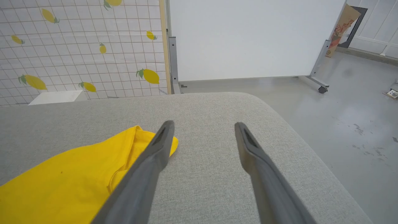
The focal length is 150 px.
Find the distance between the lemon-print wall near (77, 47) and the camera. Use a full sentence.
The distance between the lens and the lemon-print wall near (77, 47) is 68.6 centimetres.
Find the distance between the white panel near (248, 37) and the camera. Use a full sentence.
The distance between the lens and the white panel near (248, 37) is 98.3 centimetres.
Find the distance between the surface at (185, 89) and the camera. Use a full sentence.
The distance between the lens and the surface at (185, 89) is 112.7 centimetres.
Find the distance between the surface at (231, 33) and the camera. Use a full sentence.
The distance between the lens and the surface at (231, 33) is 94.9 centimetres.
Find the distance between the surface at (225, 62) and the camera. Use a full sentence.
The distance between the lens and the surface at (225, 62) is 105.8 centimetres.
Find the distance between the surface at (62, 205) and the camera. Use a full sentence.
The distance between the lens and the surface at (62, 205) is 17.8 centimetres.
